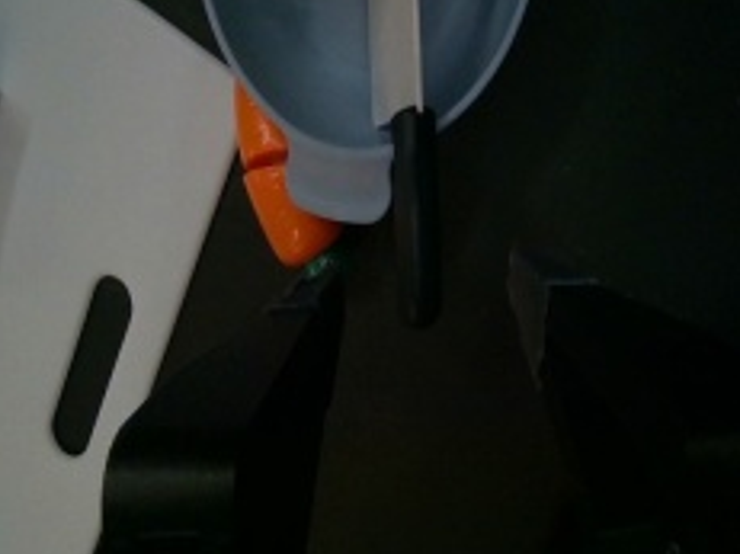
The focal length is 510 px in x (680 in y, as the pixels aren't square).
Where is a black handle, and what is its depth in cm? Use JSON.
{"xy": [414, 203], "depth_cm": 16.0}
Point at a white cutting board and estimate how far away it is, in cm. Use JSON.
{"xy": [110, 136], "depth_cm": 23.9}
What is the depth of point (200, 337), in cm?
24.8
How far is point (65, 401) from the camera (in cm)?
25.9
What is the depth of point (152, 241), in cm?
24.3
